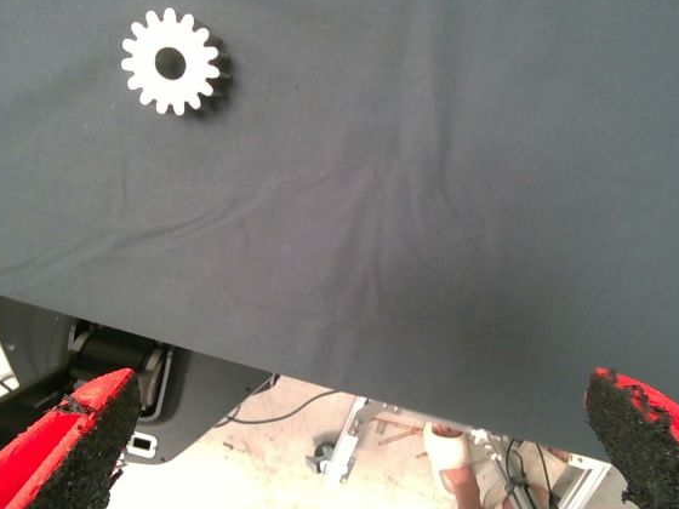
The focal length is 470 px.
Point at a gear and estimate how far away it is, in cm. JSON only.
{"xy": [170, 61], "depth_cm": 25.6}
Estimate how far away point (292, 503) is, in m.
1.494
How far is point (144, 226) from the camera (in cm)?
29.2
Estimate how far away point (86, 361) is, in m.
0.875
